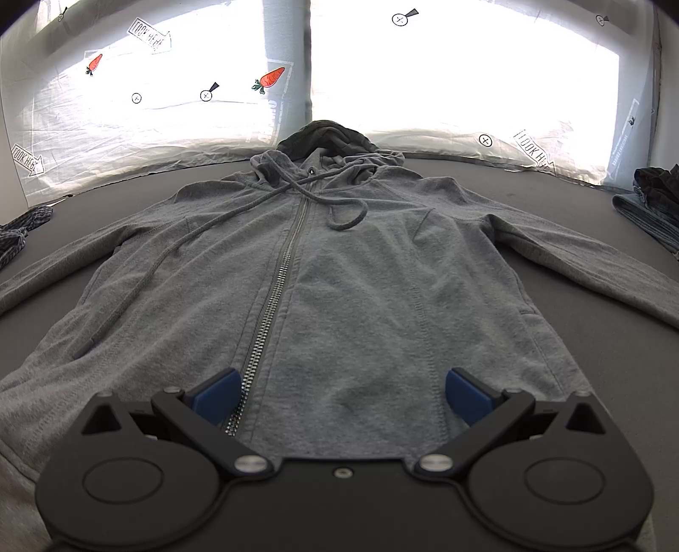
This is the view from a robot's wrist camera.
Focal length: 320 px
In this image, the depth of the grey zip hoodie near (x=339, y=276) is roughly 219 mm.
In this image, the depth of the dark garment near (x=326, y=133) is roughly 507 mm.
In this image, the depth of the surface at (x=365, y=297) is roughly 201 mm.
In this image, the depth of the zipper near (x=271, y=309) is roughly 195 mm.
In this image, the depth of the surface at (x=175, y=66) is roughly 457 mm.
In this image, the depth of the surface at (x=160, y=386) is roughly 137 mm.
